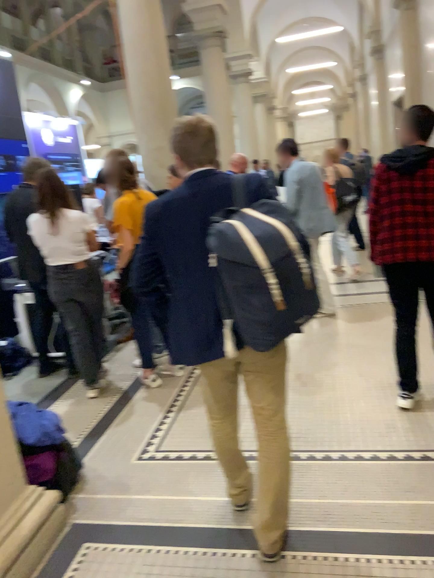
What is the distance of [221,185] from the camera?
1771 millimetres

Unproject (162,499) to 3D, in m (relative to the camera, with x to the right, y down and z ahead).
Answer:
(-0.27, 1.03, 2.34)

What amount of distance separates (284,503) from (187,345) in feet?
2.53

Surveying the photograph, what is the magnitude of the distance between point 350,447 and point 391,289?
984mm

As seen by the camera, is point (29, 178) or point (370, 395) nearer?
point (370, 395)

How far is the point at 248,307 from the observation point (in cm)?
160

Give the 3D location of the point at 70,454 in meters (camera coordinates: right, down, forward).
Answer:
(-0.77, 0.87, 2.53)

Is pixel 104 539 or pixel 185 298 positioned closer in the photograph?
pixel 185 298

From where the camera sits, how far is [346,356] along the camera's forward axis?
3.78m

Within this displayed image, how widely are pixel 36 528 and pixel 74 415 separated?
130 cm

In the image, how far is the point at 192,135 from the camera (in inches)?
71.3

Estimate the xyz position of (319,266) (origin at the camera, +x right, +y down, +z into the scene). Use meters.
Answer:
(1.02, -0.21, 4.89)

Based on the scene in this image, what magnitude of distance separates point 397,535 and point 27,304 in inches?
135

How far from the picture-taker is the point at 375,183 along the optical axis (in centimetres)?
289

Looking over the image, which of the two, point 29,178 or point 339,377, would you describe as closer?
point 339,377

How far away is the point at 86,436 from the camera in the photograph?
9.94 feet

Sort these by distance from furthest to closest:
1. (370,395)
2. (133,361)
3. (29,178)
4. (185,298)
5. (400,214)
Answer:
(133,361)
(29,178)
(370,395)
(400,214)
(185,298)

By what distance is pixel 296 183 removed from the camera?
14.8 ft

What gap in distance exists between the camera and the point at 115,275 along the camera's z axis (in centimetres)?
368

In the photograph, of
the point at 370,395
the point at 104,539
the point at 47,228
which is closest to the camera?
the point at 104,539

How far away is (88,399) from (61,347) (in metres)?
0.78

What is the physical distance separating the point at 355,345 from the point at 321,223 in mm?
1299

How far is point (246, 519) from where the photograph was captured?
6.98 ft
